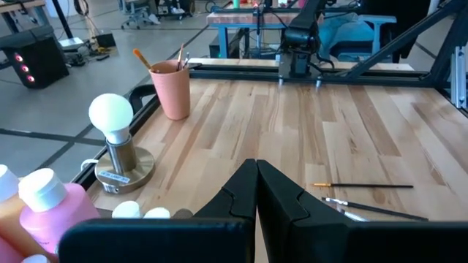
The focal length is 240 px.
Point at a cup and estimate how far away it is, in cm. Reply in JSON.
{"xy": [171, 80], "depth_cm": 49.5}
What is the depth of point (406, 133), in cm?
49.0
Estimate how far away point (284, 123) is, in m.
0.54
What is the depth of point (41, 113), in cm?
230.2
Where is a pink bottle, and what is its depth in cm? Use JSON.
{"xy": [59, 207], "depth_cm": 19.7}
